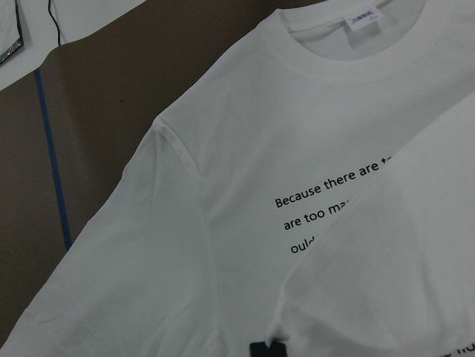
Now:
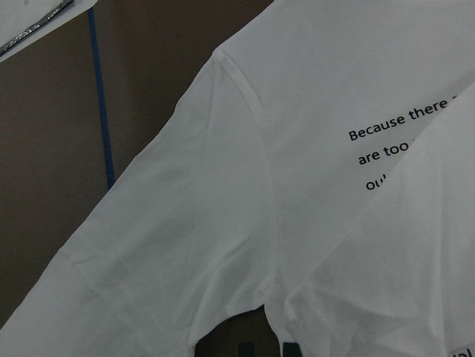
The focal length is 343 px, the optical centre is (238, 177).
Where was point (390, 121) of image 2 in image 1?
[308, 190]
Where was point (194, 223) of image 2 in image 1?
[145, 285]
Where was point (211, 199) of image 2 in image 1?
[160, 262]
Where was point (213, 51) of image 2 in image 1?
[154, 120]
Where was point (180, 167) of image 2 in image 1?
[130, 231]
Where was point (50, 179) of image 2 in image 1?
[11, 241]
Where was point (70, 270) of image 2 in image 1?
[36, 330]
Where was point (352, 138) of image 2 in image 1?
[278, 205]
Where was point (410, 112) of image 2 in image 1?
[325, 182]
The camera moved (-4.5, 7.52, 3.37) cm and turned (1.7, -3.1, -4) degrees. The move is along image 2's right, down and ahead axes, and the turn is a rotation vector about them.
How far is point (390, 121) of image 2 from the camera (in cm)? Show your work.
In image 1: (308, 190)
Lens distortion: small
Corrected for the turn = (308, 190) rotated by (-1.7, 3.1, 4) degrees = (326, 206)
Parallax in y = 206 - 121 = 85 px
Pixels from centre = 206 - 177 = 29 px
Depth = (focal length * move down - pixels from centre * move ahead) / parallax = (343 * 7.52 - 29 * 3.37) / 85 = (2579.36 - 97.73) / 85 = 2481.63 / 85 = 29.2 cm
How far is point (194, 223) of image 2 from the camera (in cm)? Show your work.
In image 1: (145, 285)
Lens distortion: small
Corrected for the turn = (145, 285) rotated by (-1.7, 3.1, 4) degrees = (156, 289)
Parallax in y = 289 - 223 = 66 px
Pixels from centre = 289 - 177 = 112 px
Depth = (focal length * move down - pixels from centre * move ahead) / parallax = (343 * 7.52 - 112 * 3.37) / 66 = (2579.36 - 377.44) / 66 = 2201.92 / 66 = 33.4 cm
